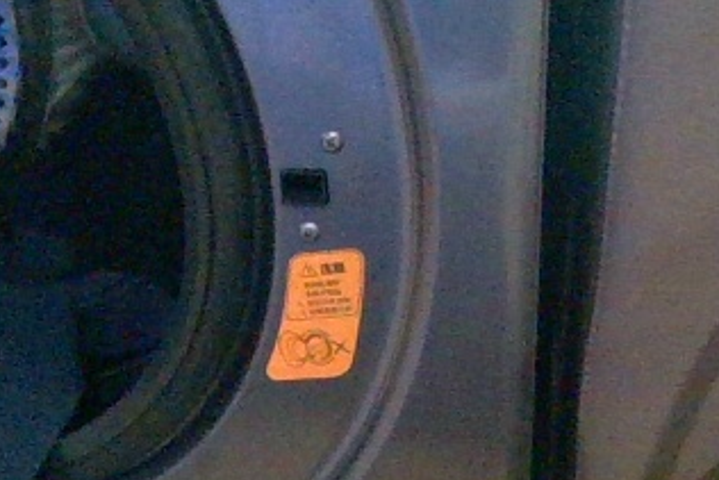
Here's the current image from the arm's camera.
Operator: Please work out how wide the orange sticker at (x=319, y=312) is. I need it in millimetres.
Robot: 31 millimetres
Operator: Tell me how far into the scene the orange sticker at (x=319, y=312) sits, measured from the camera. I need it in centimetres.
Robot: 37.2 centimetres
